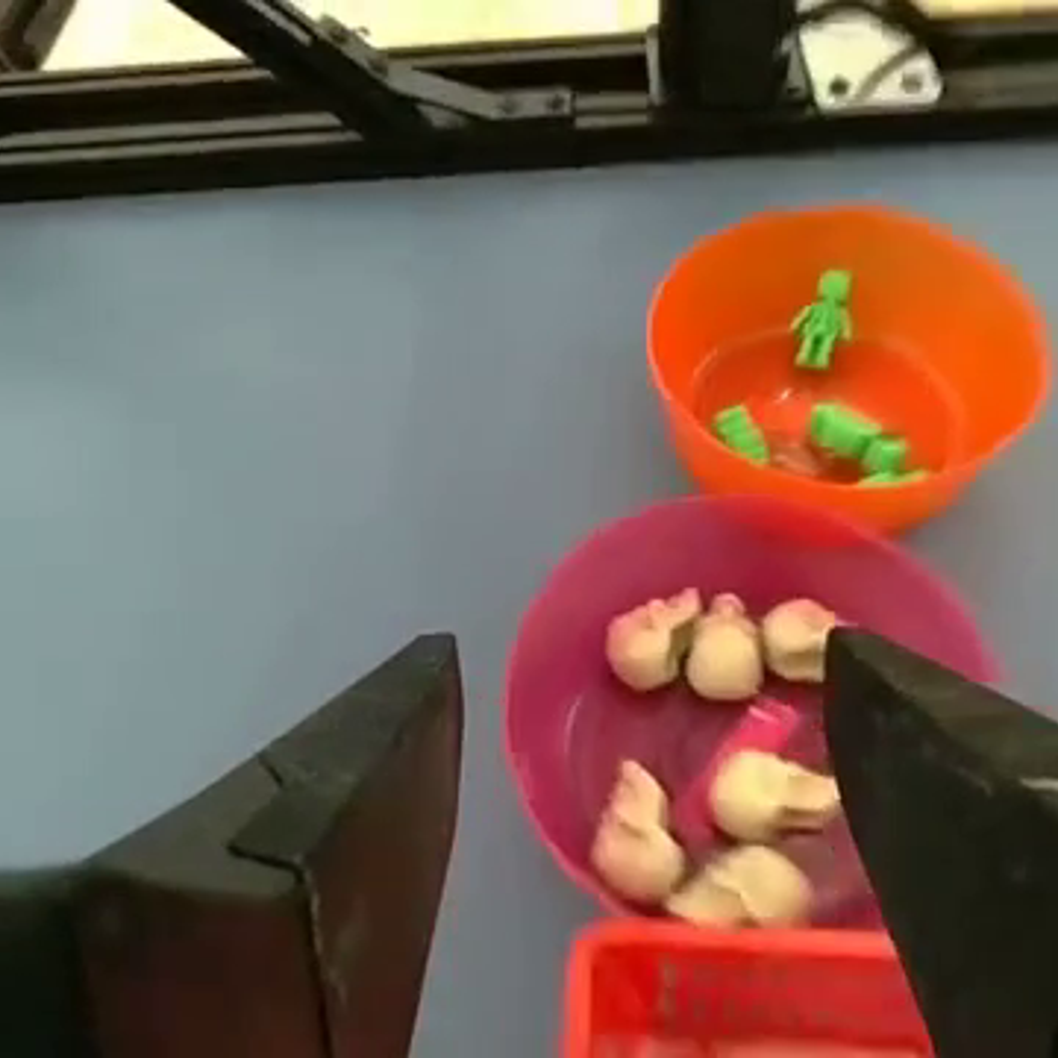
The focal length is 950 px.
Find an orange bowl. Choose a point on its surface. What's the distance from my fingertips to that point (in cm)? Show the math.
Where the fingertips would meet: at (645, 695), depth ≈ 10.9 cm
Orange bowl: at (941, 365), depth ≈ 31.3 cm
Ahead = object depth - fingertip depth = 31.3 - 10.9 = 20.4 cm
Right of the fingertips ≈ 11.8 cm
Down from the fingertips ≈ -7.4 cm
Straight-line distance = √(ahead² + right² + down²) = √(20.4² + 11.8² + (-7.4)²) = 24.7 cm
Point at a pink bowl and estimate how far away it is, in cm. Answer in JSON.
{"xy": [765, 548], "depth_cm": 26.4}
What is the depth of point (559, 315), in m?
0.358
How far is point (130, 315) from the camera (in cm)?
37.7
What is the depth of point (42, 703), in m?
0.286
